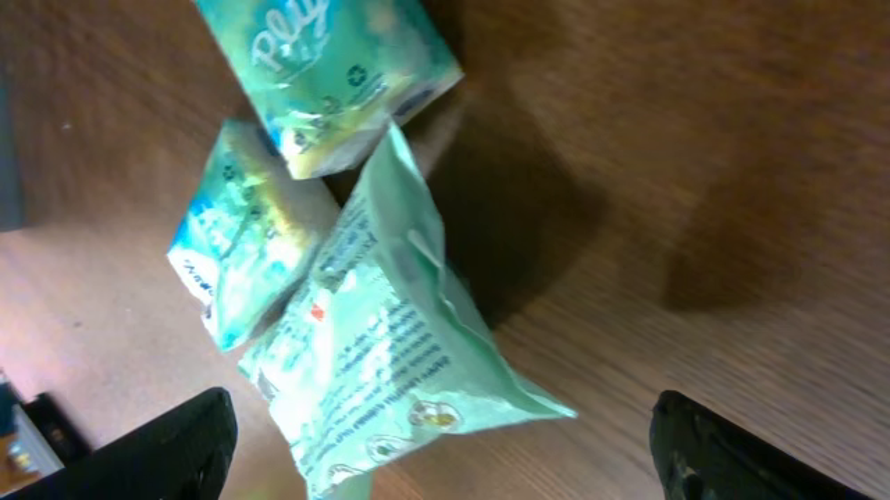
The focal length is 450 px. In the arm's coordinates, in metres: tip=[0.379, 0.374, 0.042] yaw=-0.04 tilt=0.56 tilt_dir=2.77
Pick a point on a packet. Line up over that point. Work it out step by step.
Packet: at (378, 370)
Going straight down, the gripper lands at: (452, 401)
Offset right in the picture ≈ -0.018 m
Offset up in the picture ≈ 0.003 m
Picture right, in the arm's axes = (cos(yaw), sin(yaw)) = (cos(-0.04), sin(-0.04)) = (0.999, -0.040)
Picture up, in the arm's axes = (-sin(yaw), cos(yaw)) = (0.040, 0.999)
Move = offset right × picture right + offset up × picture up = -0.018 × (0.999, -0.040) + 0.003 × (0.040, 0.999) = (-0.018, 0.004) m
New position = tip + move = (0.379, 0.374) + (-0.018, 0.004) = (0.361, 0.378) m
Length of the move = √((-0.018)² + 0.004²) = 0.018 m
Lined up before moving (within 0.02 m)? 0.018 < 0.02, so yes
